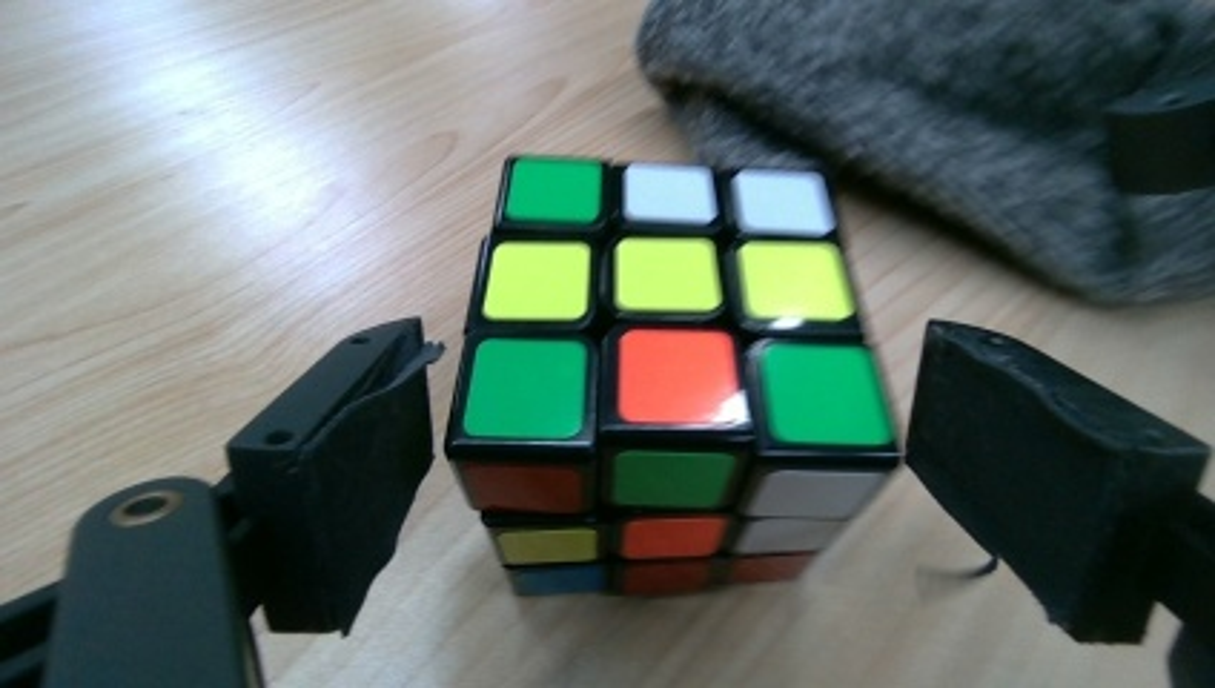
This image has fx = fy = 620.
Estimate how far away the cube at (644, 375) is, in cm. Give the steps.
Physical size ≈ 5.0 cm
Endpoints: (459, 375), (878, 375)
Size in the image = 878 − 459 = 419 px
Depth = focal length × physical size / size in the image = 620 × 5.0 / 419 = 7.4 cm
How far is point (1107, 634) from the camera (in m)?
0.067
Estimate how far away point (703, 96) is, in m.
0.192
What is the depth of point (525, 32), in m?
0.255
